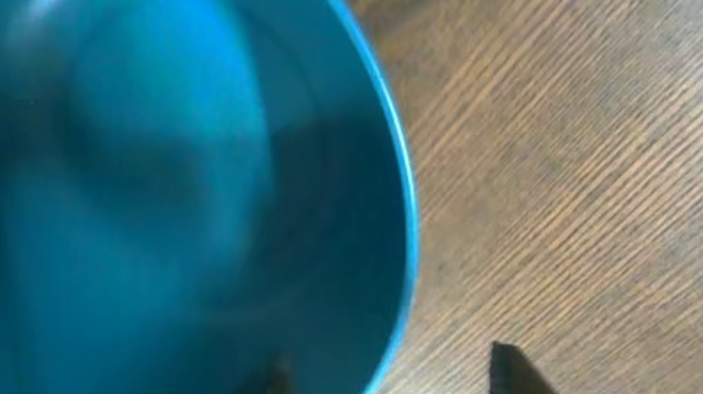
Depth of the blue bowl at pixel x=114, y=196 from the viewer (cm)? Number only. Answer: 19.9
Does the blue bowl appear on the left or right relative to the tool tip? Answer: left
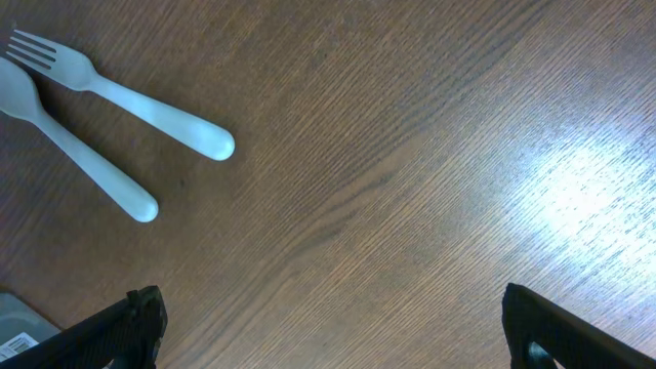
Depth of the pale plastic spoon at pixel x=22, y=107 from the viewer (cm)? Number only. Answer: 22.9
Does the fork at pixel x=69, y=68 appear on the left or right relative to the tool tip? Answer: left
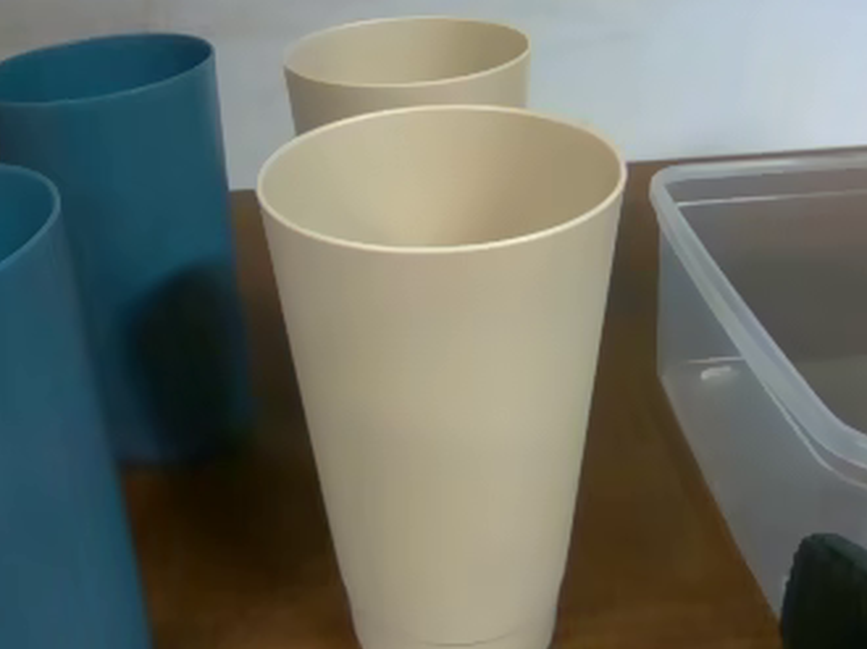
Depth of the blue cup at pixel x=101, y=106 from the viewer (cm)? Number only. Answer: 28.2
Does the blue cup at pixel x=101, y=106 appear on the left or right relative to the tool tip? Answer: left
